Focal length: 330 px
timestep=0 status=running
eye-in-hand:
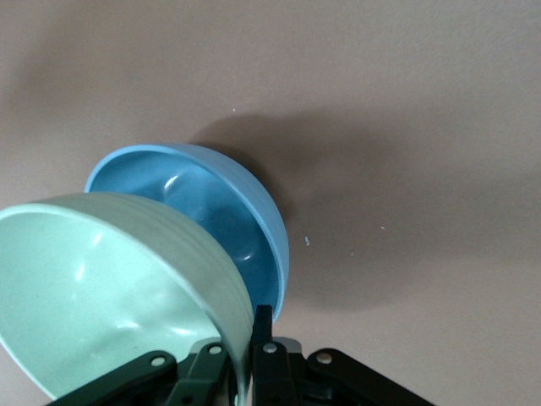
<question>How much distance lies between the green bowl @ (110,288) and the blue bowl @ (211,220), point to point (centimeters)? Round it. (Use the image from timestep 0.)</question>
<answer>About 7 centimeters.</answer>
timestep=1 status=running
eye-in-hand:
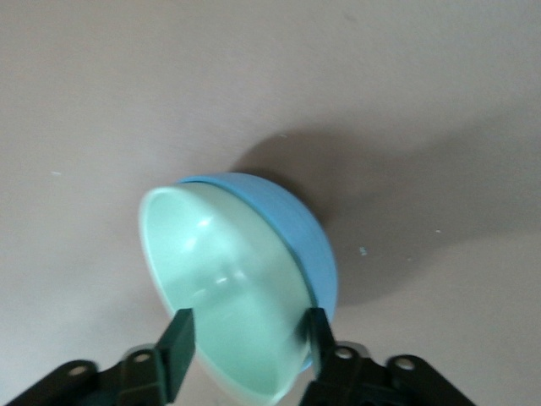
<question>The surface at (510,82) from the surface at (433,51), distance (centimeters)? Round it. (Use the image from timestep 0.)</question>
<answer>approx 4 centimeters</answer>
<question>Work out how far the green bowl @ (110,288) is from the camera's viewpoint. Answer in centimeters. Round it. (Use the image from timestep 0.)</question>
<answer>About 17 centimeters from the camera.</answer>
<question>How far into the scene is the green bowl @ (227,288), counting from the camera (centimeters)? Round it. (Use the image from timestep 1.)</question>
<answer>It's 21 centimeters away.</answer>
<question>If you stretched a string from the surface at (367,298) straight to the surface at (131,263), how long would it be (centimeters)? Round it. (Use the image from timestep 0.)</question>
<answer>15 centimeters</answer>
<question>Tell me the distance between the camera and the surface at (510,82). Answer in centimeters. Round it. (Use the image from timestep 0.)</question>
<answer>About 14 centimeters.</answer>
